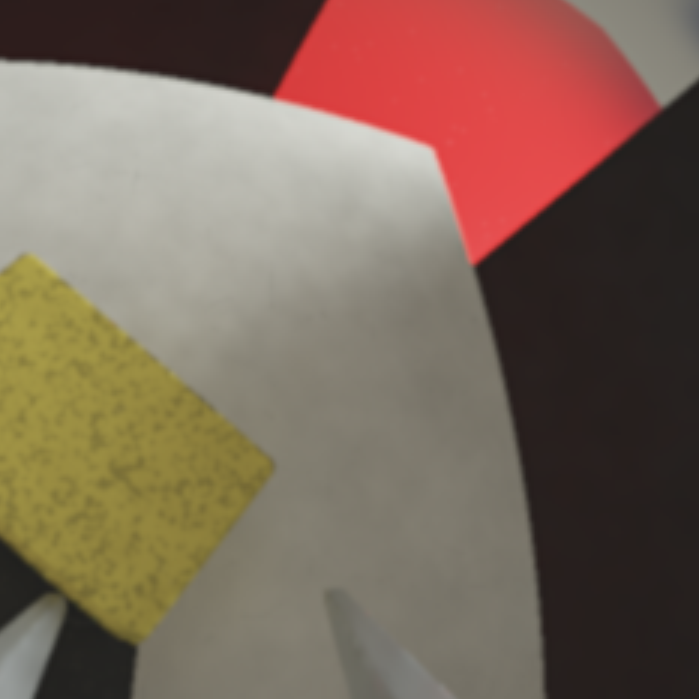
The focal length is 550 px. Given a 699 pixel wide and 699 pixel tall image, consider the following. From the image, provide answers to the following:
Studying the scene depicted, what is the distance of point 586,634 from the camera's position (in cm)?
32.2

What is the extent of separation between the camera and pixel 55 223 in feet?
0.601

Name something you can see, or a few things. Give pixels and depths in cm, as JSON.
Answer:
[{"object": "sponge", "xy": [73, 445], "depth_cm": 11.7}]

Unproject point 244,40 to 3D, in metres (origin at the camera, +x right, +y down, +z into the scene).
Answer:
(-0.091, -0.331, 0.521)

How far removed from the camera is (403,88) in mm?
1668

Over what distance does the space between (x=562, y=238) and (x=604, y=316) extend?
71mm

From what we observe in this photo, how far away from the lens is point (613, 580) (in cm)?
31.6

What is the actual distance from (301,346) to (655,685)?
0.976ft

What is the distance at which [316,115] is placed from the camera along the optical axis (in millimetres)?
288

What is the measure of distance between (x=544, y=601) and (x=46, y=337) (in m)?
0.371

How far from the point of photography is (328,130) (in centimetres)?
28.6

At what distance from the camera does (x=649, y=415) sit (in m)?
0.317

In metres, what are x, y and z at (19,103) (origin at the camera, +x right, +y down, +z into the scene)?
(-0.137, -0.117, 0.200)

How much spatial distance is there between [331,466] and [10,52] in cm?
54.8

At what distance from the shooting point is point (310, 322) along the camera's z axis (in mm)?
220
